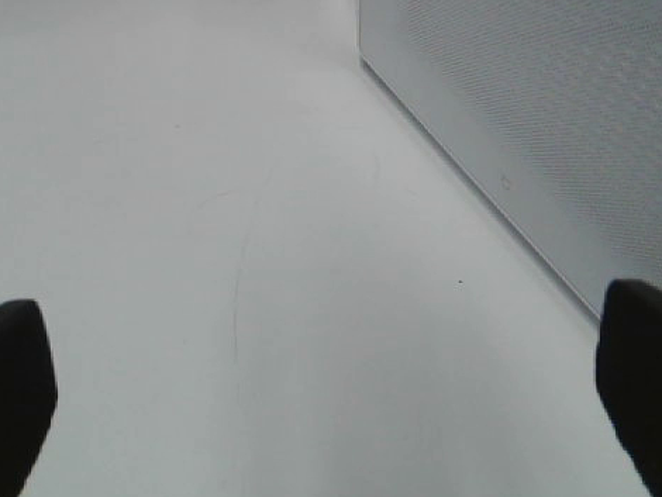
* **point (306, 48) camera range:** 548 mm.
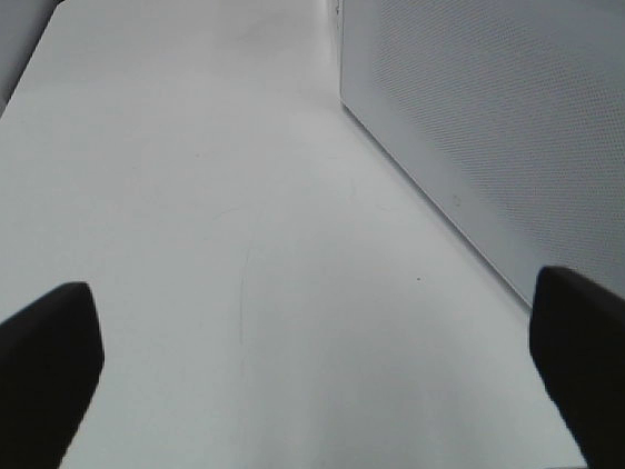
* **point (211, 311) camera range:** 411 mm.
